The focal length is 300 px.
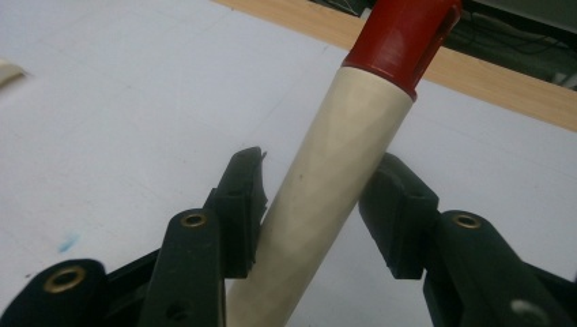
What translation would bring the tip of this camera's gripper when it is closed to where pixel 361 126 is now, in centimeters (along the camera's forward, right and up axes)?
(-3.5, 1.0, 1.6)

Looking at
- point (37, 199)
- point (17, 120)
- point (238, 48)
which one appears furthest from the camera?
point (238, 48)

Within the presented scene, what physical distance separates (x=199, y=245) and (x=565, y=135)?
307mm

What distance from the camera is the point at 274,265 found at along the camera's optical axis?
0.09m

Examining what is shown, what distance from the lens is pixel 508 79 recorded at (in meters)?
0.31

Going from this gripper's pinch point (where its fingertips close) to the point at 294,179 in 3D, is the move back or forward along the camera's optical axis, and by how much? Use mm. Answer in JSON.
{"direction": "back", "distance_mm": 27}

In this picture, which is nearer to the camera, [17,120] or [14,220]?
[14,220]

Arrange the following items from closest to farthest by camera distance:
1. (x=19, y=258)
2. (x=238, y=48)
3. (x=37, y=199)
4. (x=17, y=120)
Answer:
1. (x=19, y=258)
2. (x=37, y=199)
3. (x=17, y=120)
4. (x=238, y=48)

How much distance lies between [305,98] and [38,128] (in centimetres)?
21.0

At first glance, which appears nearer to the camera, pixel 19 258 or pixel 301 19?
pixel 19 258

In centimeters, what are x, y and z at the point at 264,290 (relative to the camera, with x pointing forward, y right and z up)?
(8.9, -0.7, -3.8)

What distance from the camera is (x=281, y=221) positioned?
8.6 centimetres

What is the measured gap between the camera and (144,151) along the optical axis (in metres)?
0.22

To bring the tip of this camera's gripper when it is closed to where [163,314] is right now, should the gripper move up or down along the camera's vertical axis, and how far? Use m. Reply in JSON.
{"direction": "down", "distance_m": 0.017}

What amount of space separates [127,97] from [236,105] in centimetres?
9.2

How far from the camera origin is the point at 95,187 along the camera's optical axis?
19.9 cm

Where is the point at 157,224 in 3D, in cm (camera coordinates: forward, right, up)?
(18.6, -8.3, -3.8)

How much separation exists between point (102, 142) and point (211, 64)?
0.379 feet

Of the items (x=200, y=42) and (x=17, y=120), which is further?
(x=200, y=42)

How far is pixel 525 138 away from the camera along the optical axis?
0.24 metres

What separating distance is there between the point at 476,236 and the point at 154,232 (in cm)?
17.4

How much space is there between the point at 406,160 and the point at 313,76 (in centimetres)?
11.2

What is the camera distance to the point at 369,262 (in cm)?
17.8

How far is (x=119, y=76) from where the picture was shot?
260 millimetres

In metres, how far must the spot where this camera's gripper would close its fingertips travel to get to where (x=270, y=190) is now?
0.09

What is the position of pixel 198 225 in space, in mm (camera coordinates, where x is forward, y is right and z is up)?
(68, -21, -14)

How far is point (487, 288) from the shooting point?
0.05 metres
